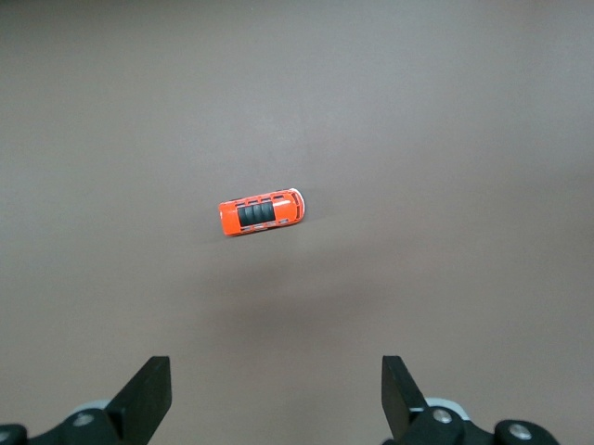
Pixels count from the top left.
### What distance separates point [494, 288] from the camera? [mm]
574 millimetres

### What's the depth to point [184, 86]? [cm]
52.4 centimetres

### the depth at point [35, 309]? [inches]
22.2 inches

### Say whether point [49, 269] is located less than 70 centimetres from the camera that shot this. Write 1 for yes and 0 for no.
1

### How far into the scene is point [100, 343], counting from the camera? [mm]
574 millimetres

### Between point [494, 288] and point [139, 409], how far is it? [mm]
584 millimetres

